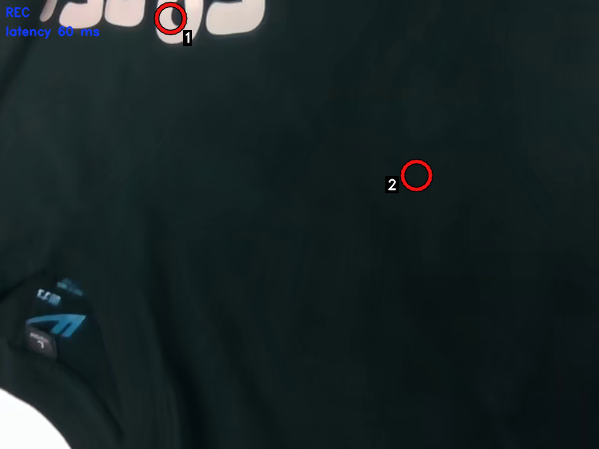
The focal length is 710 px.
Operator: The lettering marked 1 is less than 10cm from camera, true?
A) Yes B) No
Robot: B) No
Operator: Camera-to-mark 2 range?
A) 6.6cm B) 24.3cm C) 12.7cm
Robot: B) 24.3cm
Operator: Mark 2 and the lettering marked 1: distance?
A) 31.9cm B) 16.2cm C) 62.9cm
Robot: B) 16.2cm
